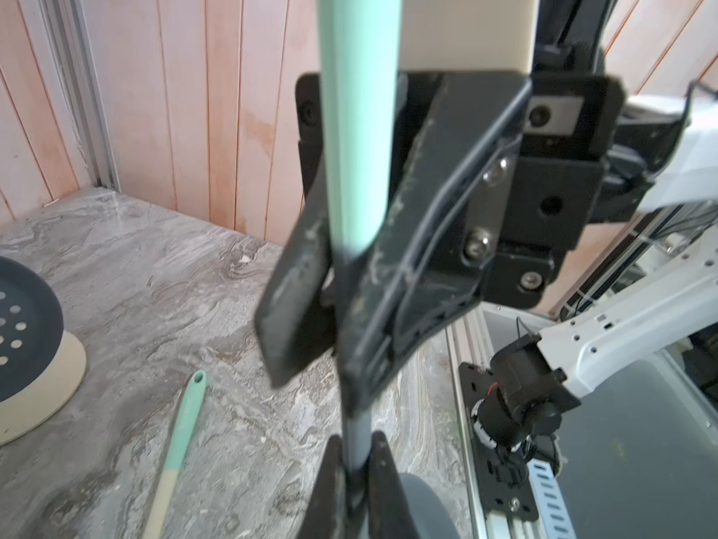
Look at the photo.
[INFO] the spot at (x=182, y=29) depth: 47.9 cm
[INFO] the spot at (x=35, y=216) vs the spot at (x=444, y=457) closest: the spot at (x=444, y=457)
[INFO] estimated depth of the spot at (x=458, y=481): 36.1 cm
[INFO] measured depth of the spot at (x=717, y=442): 53.3 cm
